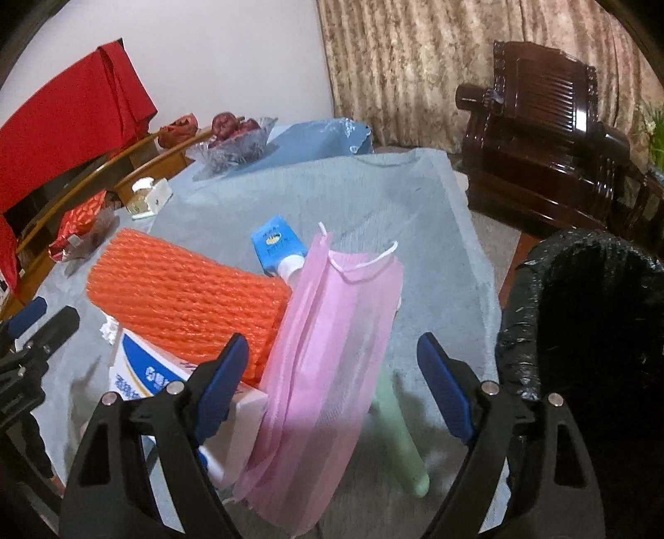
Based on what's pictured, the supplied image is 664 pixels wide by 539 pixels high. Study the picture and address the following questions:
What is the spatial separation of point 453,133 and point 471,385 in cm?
209.5

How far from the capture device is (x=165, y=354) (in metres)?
0.111

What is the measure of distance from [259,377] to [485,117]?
1.288 metres

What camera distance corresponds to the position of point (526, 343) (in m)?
0.117

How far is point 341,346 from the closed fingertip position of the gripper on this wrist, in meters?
0.005

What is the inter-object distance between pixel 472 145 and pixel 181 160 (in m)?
1.428

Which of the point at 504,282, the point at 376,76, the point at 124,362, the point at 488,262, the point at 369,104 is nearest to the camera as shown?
the point at 124,362

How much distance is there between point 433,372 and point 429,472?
71 mm

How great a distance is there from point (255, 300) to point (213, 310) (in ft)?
0.081

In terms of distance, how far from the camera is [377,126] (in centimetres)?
199.1

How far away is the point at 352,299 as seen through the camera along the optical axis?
0.145 m

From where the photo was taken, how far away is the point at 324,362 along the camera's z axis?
0.128 meters

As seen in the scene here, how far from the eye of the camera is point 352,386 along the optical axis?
0.124m

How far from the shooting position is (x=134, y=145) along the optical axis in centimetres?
82.5

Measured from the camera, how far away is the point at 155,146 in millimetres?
1145

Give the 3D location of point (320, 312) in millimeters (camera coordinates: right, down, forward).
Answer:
(-7, 24, 143)

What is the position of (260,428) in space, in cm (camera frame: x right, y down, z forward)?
(-3.6, 7.9, 10.6)

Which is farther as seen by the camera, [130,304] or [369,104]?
[369,104]

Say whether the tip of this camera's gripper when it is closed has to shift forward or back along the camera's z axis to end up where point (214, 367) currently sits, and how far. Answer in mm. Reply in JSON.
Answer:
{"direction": "back", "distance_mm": 48}

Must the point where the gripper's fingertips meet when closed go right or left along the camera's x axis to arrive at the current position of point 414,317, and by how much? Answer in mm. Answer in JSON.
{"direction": "right", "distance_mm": 59}

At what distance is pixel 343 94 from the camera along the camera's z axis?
1.972 meters

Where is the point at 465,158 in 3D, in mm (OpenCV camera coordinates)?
(613, -524, 982)

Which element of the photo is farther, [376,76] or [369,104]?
[369,104]

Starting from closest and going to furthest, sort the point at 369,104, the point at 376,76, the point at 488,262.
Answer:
1. the point at 488,262
2. the point at 376,76
3. the point at 369,104

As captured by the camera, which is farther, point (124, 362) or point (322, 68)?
point (322, 68)

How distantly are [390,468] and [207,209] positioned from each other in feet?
1.480

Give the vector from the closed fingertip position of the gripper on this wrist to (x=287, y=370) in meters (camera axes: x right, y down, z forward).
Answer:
(-0.025, 0.015, -0.006)
